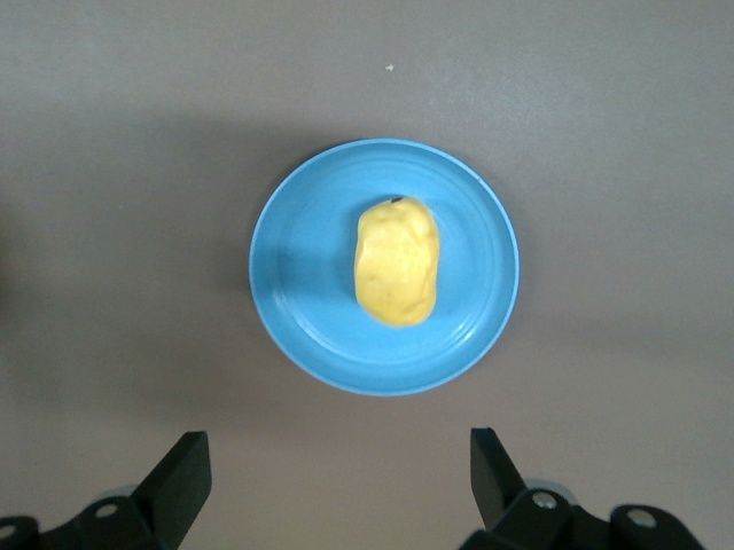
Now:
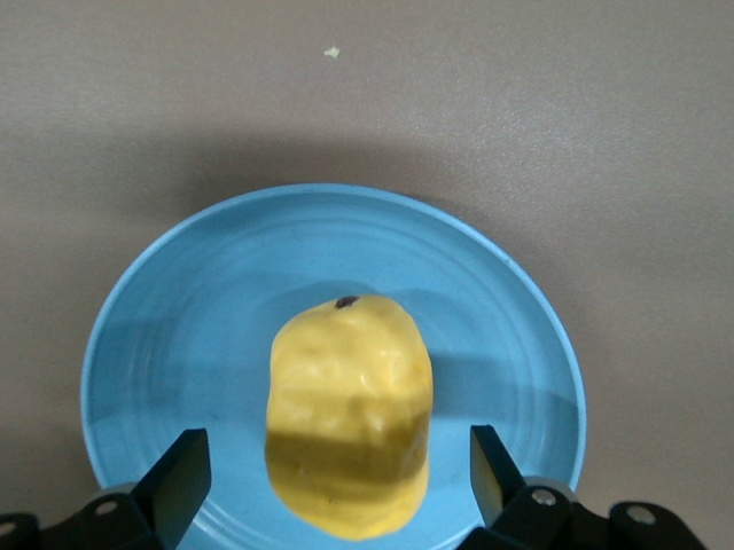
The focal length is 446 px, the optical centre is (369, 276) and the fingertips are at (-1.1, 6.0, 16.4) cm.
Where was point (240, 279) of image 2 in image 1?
[334, 191]
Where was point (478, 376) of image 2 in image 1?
[463, 247]
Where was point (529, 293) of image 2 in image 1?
[491, 199]
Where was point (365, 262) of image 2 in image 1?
[403, 183]
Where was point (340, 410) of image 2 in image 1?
[395, 250]
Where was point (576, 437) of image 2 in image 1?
[514, 277]
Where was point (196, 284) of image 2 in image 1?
[311, 195]
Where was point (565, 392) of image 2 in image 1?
[509, 253]
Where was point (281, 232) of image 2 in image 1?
[359, 165]
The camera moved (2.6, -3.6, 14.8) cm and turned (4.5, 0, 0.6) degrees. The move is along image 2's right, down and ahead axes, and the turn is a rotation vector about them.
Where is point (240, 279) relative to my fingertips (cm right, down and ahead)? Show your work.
Match in image 1: (334, 191)
Lens distortion: small
With the camera's turn undone = (334, 191) rotated by (-4.5, 0, -0.6) degrees = (334, 227)
Parallax in x = 334 - 240 = 94 px
Pixels from centre = 334 - 369 = -35 px
Depth = (focal length · move right - pixels from centre · move ahead) / parallax = (446 · 2.6 - (-35) · 14.8) / 94 = (1159.6 - (-518)) / 94 = 1677.6 / 94 = 17.8 cm
Right of the camera = (x - centre x) · depth / focal length = (240 - 369) · 17.8 / 446 = -5.1 cm
Down from the camera = (y - centre y) · depth / focal length = (279 - 276) · 17.8 / 446 = 0.1 cm
Offset = (right, down, depth) - fingertips = (-5.1, 0.1, 17.8) - (-1.1, 6.0, 16.4) = (-4.0, -5.9, 1.4) cm
Between the fingers? no
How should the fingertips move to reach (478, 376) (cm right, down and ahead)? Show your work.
Match in image 1: (463, 247)
Lens distortion: small
With the camera's turn undone = (463, 247) rotated by (-4.5, 0, -0.6) degrees = (463, 281)
Parallax in y = 281 - 376 = -95 px
Pixels from centre = 281 - 276 = 5 px
Depth = (focal length · move down - pixels from centre · move ahead) / parallax = (446 · (-3.6) - 5 · 14.8) / (-95) = (-1605.6 - 74) / (-95) = -1679.6 / (-95) = 17.7 cm
Right of the camera = (x - centre x) · depth / focal length = (478 - 369) · 17.7 / 446 = 4.3 cm
Down from the camera = (y - centre y) · depth / focal length = (376 - 276) · 17.7 / 446 = 4.0 cm
Offset = (right, down, depth) - fingertips = (4.3, 4.0, 17.7) - (-1.1, 6.0, 16.4) = (5.4, -2.0, 1.3) cm
Between the fingers? no
